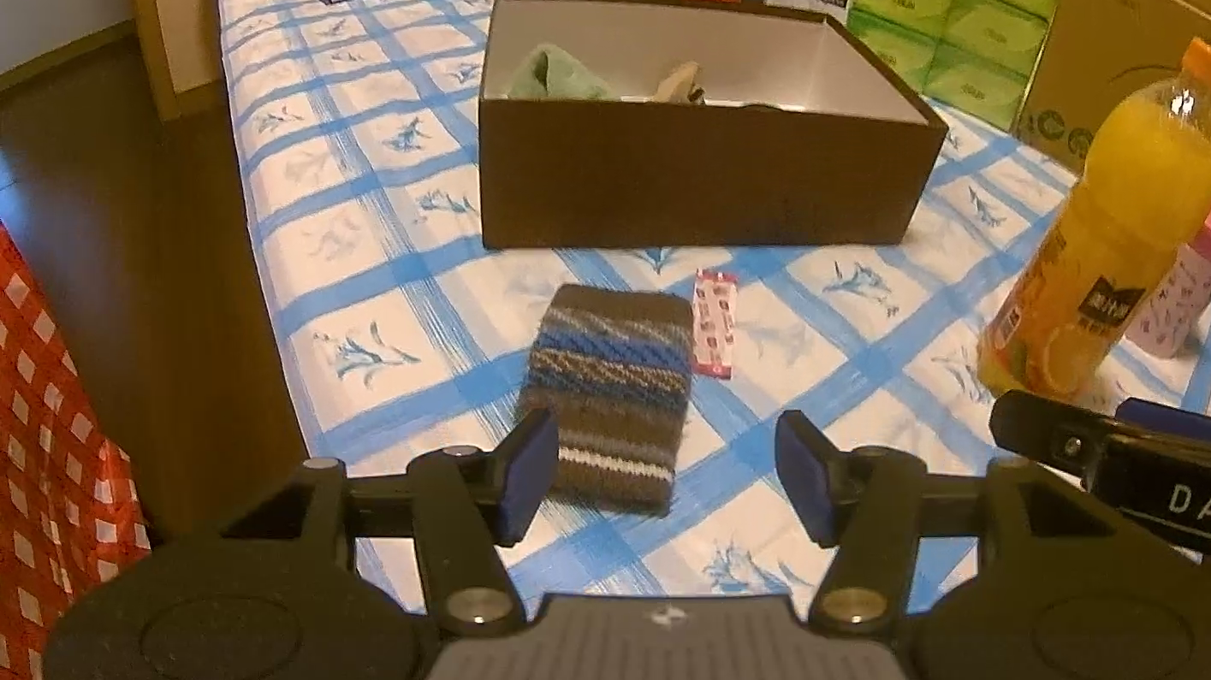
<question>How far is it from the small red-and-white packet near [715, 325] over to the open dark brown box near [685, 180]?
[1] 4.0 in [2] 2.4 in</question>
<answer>[1] 4.0 in</answer>
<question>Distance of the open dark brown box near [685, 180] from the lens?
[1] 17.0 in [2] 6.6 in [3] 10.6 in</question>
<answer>[1] 17.0 in</answer>
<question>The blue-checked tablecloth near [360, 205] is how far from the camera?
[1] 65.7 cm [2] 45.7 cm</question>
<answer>[2] 45.7 cm</answer>
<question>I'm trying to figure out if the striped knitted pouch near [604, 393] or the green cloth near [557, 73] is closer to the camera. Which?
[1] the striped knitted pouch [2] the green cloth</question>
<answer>[1] the striped knitted pouch</answer>
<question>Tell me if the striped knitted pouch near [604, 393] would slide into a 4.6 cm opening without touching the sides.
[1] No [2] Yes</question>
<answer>[1] No</answer>
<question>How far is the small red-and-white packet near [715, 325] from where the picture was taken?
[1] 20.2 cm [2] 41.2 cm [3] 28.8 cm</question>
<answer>[2] 41.2 cm</answer>
